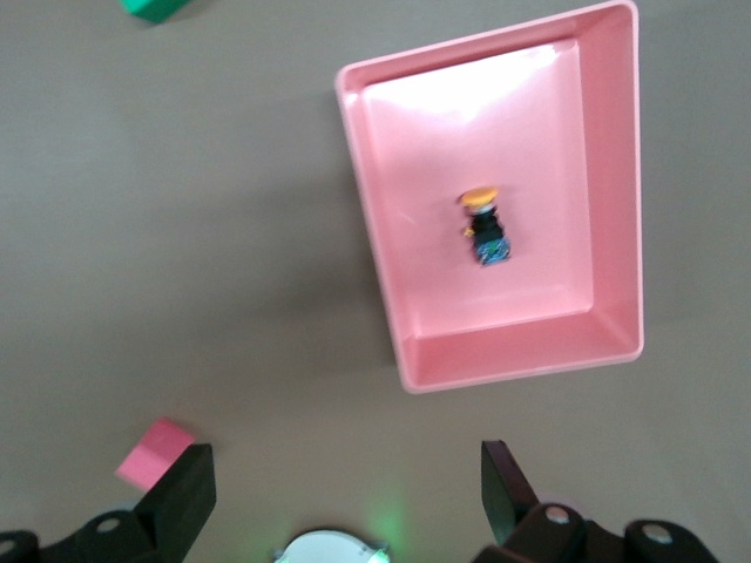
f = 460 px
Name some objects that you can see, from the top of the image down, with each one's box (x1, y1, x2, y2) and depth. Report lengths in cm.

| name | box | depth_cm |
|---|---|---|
| pink plastic tray | [337, 1, 643, 392] | 46.4 |
| small toy figurine | [460, 188, 510, 266] | 48.5 |
| pink block | [115, 418, 195, 491] | 61.0 |

